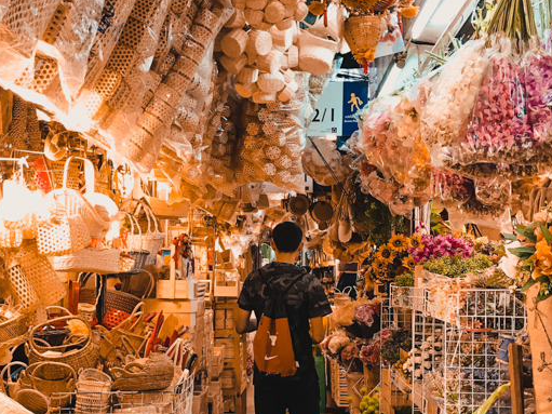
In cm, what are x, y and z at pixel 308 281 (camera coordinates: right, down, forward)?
(20, 47, 412)

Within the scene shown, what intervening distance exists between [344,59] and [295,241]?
1.71 meters

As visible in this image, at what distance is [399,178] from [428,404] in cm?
117

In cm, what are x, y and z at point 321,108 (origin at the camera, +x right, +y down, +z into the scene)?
(34, -75, 498)

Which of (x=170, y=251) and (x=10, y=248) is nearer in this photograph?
(x=10, y=248)

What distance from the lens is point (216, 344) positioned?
300 inches

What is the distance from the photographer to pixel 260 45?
299 centimetres

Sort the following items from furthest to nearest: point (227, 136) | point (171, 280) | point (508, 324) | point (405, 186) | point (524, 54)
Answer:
point (171, 280)
point (227, 136)
point (405, 186)
point (508, 324)
point (524, 54)

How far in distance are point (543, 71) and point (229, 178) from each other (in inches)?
101

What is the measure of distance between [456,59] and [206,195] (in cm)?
298

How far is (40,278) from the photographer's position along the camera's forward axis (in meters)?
2.51

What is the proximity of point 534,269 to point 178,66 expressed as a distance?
4.26 ft

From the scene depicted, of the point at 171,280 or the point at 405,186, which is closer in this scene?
the point at 405,186

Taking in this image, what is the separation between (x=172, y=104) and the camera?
2.17 meters

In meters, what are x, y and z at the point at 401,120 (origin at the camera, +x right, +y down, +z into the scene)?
(0.58, -0.40, 3.05)

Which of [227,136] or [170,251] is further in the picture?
[170,251]

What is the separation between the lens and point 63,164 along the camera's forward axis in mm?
3577

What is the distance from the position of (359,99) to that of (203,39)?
2.83m

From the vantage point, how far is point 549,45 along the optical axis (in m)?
2.19

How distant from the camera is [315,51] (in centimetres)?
349

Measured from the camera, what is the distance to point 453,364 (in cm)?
273

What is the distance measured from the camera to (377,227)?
5.23 m

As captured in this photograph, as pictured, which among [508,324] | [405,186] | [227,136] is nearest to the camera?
[508,324]
